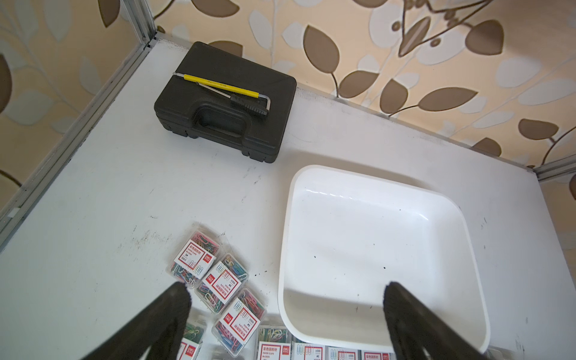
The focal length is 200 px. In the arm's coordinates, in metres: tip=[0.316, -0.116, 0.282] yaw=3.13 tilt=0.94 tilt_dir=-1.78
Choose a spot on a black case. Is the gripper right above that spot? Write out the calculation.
Black case: at (224, 103)
Going straight down, the gripper lands at: (245, 285)
Error right in the picture ≈ -0.068 m
Error up in the picture ≈ 0.287 m
Picture right, in the arm's axes = (cos(yaw), sin(yaw)) = (cos(3.13), sin(3.13)) = (-1.000, 0.012)
Picture up, in the arm's axes = (-sin(yaw), cos(yaw)) = (-0.012, -1.000)
Move = error right × picture right + error up × picture up = -0.068 × (-1.000, 0.012) + 0.287 × (-0.012, -1.000) = (0.065, -0.288) m
Goal = tip + move = (0.316, -0.116) + (0.065, -0.288) = (0.381, -0.404) m
Length of the move = √(0.065² + (-0.288)²) = 0.295 m
Lined up (within 0.02 m)? 0.295 ≥ 0.02, so no
